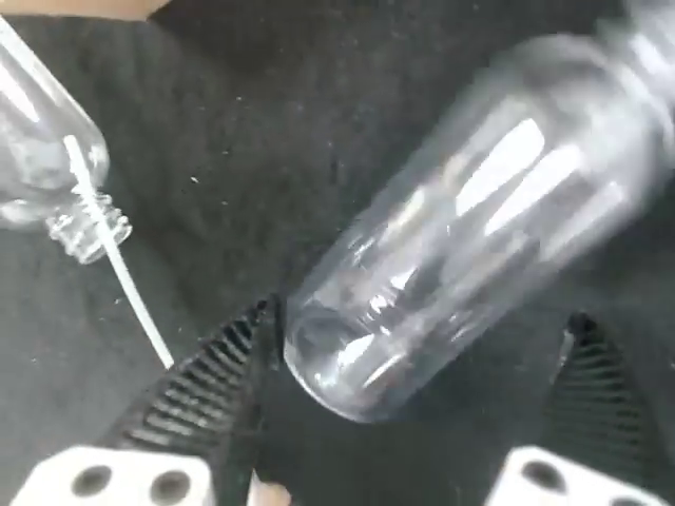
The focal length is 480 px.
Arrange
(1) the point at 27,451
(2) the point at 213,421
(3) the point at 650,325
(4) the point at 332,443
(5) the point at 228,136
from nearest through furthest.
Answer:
(2) the point at 213,421 < (3) the point at 650,325 < (5) the point at 228,136 < (4) the point at 332,443 < (1) the point at 27,451

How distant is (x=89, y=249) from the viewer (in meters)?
0.161

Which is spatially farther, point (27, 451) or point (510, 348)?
point (27, 451)

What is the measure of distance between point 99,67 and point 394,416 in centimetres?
15.5

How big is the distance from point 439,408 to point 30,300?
185mm

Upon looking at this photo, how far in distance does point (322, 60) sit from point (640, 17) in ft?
0.253

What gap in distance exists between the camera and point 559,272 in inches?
5.11

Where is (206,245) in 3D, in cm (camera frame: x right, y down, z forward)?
(-4.5, -0.1, 17.3)

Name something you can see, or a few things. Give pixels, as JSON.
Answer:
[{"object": "clear bottle", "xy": [463, 233]}]

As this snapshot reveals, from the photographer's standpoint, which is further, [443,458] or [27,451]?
[27,451]

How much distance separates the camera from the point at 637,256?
125 millimetres

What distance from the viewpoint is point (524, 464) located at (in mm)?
73

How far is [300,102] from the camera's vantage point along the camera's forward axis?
0.464 feet

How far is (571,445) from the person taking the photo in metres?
0.081

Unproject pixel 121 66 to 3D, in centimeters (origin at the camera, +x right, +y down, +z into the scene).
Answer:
(-6.8, -5.9, 15.7)

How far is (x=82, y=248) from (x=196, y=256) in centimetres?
3.7

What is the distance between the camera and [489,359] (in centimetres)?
14.9

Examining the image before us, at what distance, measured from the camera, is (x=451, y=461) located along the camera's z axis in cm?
16.7
